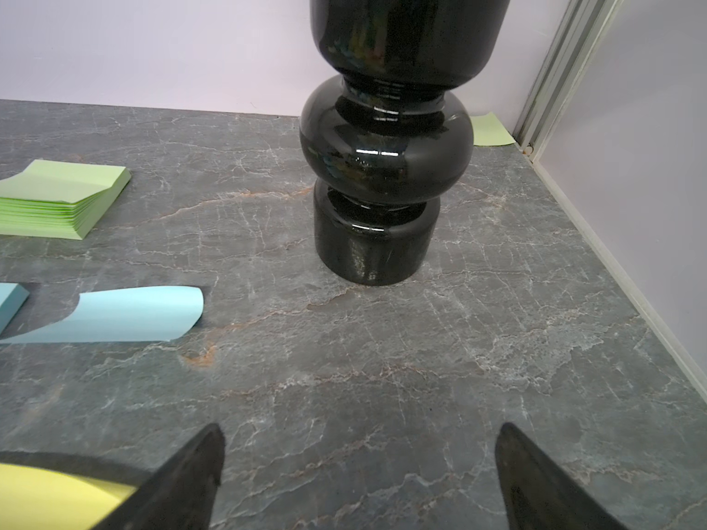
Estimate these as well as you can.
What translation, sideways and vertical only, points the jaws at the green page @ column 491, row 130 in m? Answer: Lining the jaws up with the green page @ column 491, row 130 requires a translation of 0.169 m to the right and 0.058 m up.
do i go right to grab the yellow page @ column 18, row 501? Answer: No.
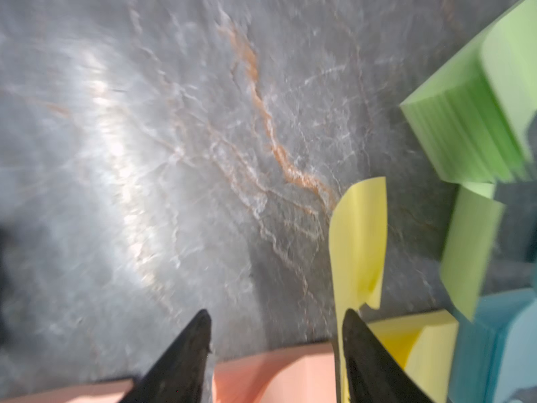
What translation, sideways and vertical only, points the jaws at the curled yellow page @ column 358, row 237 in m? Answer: Lining the jaws up with the curled yellow page @ column 358, row 237 requires a translation of 0.049 m to the right and 0.007 m up.
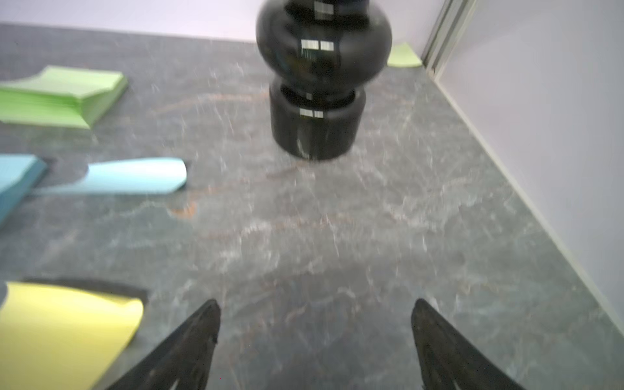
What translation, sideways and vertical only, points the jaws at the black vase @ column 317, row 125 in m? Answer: Lining the jaws up with the black vase @ column 317, row 125 requires a translation of 0.001 m to the right and 0.051 m up.
